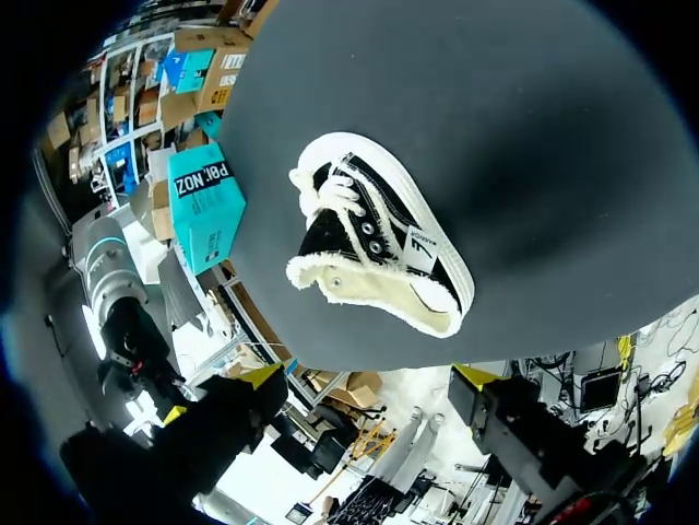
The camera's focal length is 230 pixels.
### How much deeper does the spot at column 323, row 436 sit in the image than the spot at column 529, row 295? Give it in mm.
Around 1892 millimeters.

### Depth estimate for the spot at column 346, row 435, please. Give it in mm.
Around 2030 millimeters.

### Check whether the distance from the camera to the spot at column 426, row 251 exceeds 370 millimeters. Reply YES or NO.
NO.

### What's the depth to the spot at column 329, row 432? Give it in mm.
Around 2068 millimeters.

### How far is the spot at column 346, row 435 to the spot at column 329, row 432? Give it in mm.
Around 196 millimeters.

